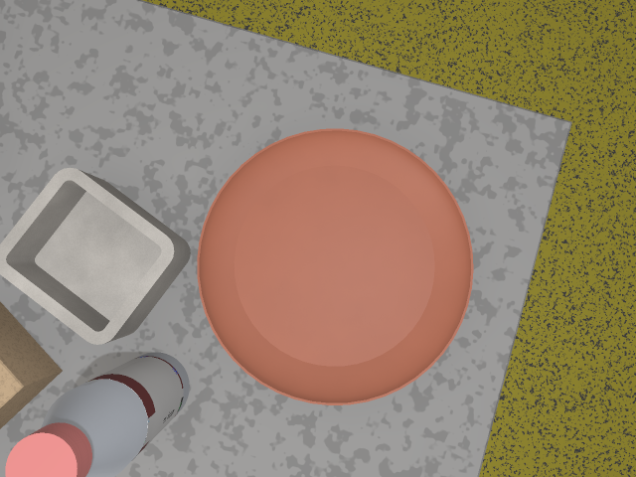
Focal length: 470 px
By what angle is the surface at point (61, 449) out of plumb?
~90 deg
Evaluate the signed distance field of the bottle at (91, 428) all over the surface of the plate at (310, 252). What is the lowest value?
~0.03 m
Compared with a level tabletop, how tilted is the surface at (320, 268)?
~0 deg
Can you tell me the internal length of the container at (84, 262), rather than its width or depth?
~0.08 m
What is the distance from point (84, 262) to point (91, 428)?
~0.14 m
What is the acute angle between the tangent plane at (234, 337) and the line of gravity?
~59 deg
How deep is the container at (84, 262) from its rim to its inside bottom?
~0.03 m
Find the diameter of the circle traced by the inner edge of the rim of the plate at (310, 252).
~0.18 m
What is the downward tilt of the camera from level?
~86 deg
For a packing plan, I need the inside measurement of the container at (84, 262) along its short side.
~0.07 m
